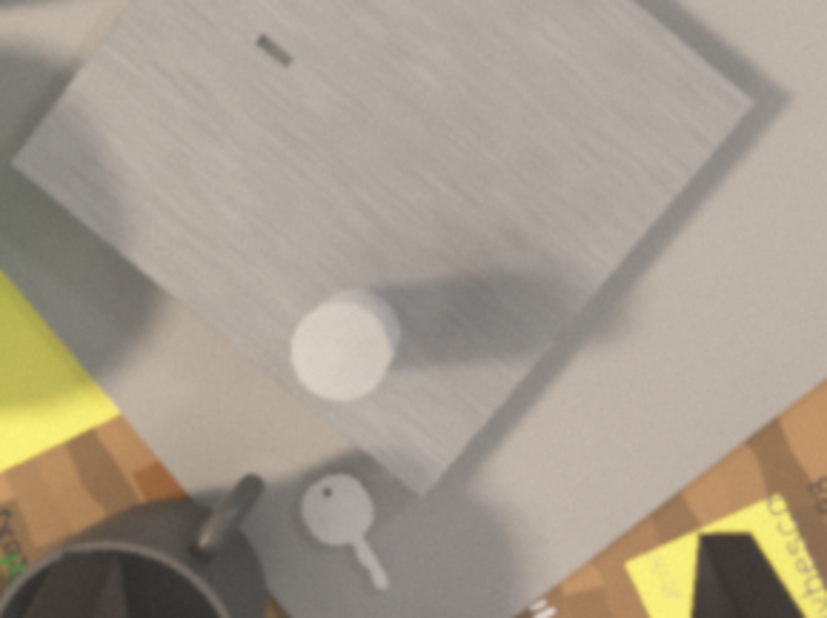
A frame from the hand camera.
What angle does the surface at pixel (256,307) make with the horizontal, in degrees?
0
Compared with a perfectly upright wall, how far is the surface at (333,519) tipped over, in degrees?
90
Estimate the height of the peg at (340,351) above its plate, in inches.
2.2
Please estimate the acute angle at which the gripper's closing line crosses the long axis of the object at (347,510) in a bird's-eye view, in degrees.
61
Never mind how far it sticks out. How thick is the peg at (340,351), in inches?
1.3
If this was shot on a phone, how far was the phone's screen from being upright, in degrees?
84
